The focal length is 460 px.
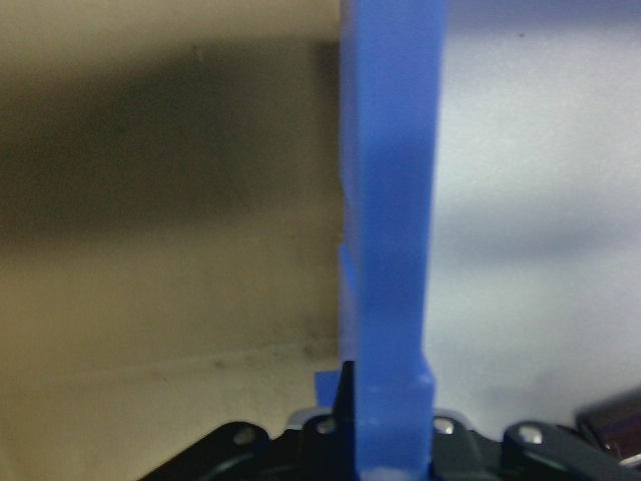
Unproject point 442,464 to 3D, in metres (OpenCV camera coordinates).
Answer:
(0.026, 0.049, 0.102)

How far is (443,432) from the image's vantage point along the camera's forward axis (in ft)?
0.378

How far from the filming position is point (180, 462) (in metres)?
0.100

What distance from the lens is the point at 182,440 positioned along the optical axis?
0.251 m

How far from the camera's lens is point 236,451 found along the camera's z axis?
0.103 meters

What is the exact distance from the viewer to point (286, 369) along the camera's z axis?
24.3 centimetres

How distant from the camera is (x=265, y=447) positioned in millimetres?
105

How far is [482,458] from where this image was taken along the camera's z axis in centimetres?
10.0

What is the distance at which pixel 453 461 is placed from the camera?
0.103 m

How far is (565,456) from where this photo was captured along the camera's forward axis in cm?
9.9

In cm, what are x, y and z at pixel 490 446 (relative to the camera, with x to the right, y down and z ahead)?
(3.8, 4.7, 10.5)
